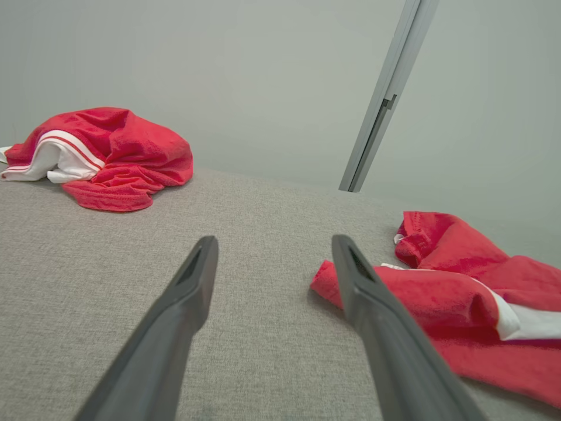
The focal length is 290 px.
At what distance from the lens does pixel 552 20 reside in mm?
616

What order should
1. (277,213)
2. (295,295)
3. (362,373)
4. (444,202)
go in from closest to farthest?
(362,373) < (295,295) < (277,213) < (444,202)

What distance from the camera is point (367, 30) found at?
61.8cm

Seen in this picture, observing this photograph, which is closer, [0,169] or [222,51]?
[0,169]

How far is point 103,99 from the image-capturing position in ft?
2.142

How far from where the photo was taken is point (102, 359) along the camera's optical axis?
169 millimetres

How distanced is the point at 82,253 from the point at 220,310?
12.7 centimetres

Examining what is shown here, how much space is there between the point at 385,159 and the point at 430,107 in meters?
0.160

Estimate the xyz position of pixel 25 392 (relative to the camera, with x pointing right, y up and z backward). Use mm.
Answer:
(-141, -100, -147)

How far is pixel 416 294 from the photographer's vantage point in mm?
214

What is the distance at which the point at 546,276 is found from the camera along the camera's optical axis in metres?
0.243

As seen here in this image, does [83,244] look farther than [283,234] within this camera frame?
No

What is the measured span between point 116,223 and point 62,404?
0.165m

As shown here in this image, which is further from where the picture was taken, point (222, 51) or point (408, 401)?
point (222, 51)

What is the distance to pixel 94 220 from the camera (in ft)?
0.900

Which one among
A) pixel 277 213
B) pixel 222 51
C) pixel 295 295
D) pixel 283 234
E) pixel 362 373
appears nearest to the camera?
pixel 362 373

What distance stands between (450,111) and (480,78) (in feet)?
0.307

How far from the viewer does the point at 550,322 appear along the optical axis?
20.2 centimetres

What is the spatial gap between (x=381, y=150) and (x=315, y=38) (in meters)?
0.321

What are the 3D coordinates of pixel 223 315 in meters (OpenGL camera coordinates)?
(-0.042, -0.078, -0.211)

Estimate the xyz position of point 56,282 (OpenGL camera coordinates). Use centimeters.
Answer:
(-16.5, -5.3, -20.7)

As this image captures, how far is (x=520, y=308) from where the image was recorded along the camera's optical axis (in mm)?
211

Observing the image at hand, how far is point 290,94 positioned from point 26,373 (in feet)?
2.154
